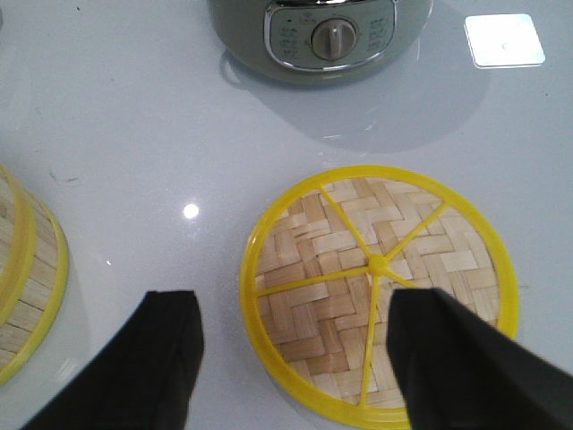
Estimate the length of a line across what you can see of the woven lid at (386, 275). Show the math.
Actual span ≈ 21.9 cm
Edges: (272, 375), (468, 204)
Span in the image = √((468 − 272)² + (375 − 204)²) = 260 px
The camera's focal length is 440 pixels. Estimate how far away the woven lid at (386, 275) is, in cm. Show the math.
Distance = focal length × actual span ÷ span in the image = 440 × 21.9 ÷ 260 = 37.1 cm
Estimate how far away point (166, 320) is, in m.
0.10
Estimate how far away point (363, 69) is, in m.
0.44
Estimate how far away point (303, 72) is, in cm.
43.6
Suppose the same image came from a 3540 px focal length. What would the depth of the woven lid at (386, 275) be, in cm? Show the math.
Distance = focal length × actual span ÷ span in the image = 3540 × 21.9 ÷ 260 = 298.2 cm
